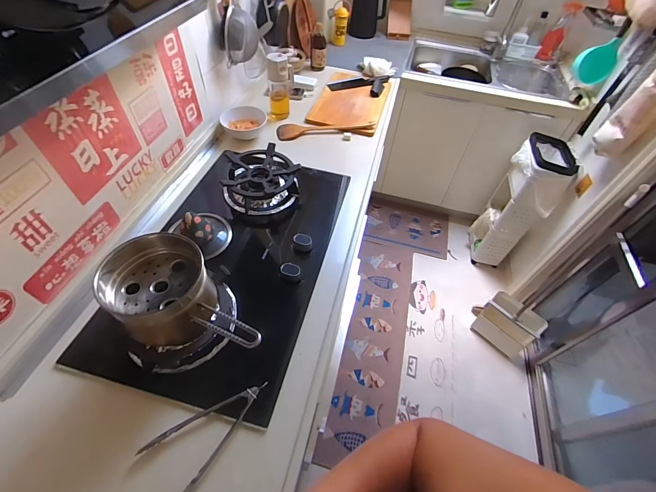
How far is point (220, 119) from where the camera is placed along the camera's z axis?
3.552 feet

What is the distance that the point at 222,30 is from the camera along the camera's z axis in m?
0.99

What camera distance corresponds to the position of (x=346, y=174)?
1.02m

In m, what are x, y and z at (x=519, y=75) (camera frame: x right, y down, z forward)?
(0.980, -0.872, 1.631)

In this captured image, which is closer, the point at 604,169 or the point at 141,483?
the point at 141,483

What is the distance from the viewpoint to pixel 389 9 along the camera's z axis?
5.262ft

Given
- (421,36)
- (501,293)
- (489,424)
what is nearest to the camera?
(489,424)

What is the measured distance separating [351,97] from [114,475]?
1312 millimetres

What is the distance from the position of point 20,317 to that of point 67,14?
1.759 feet

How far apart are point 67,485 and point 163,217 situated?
2.001 ft

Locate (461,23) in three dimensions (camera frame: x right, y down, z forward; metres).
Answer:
(0.660, -1.099, 1.573)

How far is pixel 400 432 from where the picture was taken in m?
0.39

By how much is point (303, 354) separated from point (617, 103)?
133.1cm

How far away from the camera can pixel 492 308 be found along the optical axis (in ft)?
4.87

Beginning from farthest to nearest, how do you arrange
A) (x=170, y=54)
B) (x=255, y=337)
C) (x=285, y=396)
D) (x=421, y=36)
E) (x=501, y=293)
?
(x=421, y=36), (x=501, y=293), (x=170, y=54), (x=285, y=396), (x=255, y=337)

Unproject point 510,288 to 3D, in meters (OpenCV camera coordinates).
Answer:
(0.927, 0.217, 1.624)

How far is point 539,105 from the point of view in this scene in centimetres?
139.9

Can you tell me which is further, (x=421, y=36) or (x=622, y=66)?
(x=421, y=36)

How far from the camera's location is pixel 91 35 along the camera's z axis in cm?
86.7

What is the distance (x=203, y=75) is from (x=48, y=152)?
0.54 meters

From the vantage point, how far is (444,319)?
63.52 inches

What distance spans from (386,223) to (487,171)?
617mm

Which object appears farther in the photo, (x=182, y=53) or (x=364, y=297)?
(x=364, y=297)
